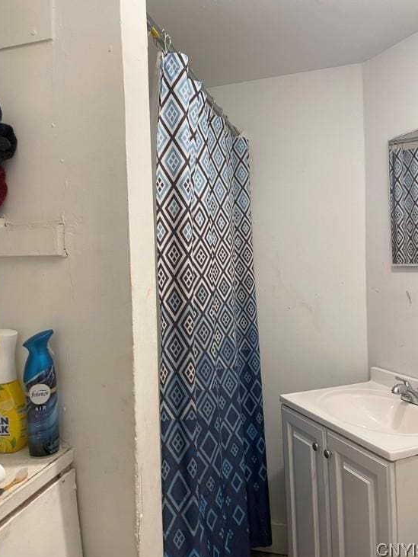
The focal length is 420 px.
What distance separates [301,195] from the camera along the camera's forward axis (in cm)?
203

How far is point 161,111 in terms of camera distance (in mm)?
1176

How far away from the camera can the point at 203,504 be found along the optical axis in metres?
1.28

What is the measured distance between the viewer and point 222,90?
210 cm

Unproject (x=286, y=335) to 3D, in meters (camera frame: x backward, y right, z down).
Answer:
(-2.07, 0.39, 0.28)

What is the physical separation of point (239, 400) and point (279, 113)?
1371 millimetres

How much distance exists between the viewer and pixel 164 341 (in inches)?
46.7

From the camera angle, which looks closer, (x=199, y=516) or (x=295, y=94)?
(x=199, y=516)

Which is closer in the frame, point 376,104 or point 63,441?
point 63,441

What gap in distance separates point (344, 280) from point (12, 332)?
62.7 inches

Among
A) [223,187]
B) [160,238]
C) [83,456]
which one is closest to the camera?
[83,456]

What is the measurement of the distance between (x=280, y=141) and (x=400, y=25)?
0.66 meters

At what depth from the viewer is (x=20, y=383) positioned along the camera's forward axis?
803mm

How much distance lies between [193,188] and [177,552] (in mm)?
1033

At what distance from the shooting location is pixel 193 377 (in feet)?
3.97

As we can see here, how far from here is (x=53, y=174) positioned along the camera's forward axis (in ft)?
2.65

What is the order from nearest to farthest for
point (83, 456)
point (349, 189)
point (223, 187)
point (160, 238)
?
point (83, 456) → point (160, 238) → point (223, 187) → point (349, 189)

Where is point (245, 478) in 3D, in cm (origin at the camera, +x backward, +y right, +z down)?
(-176, 15, 84)

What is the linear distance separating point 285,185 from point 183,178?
0.99m

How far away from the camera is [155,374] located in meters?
0.86

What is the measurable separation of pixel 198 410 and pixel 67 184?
2.57 feet

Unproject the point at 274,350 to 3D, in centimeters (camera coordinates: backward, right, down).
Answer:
(-210, 33, 36)

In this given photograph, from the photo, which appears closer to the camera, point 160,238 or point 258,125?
point 160,238
